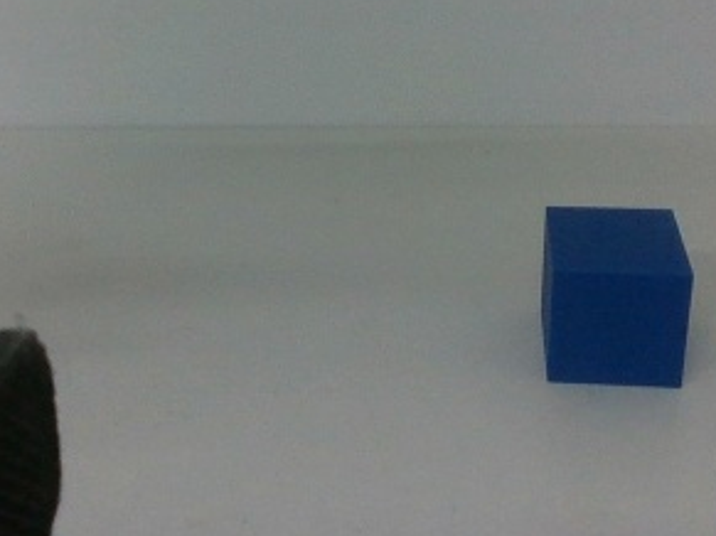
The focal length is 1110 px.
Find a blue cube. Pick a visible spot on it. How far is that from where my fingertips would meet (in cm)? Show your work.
Where the fingertips would meet: pixel (387, 423), depth ~ 11.9 cm
Blue cube: pixel (616, 264), depth ~ 41.3 cm
Forward = object depth - fingertip depth = 41.3 - 11.9 = 29.4 cm
Right of the fingertips ~ 10.3 cm
Down from the fingertips ~ 2.0 cm
Distance = sqrt(forward**2 + right**2 + down**2) = sqrt(29.4**2 + 10.3**2 + 2.0**2) = 31.2 cm
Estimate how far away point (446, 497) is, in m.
0.375
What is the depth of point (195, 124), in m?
0.676
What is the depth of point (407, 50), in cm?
64.7
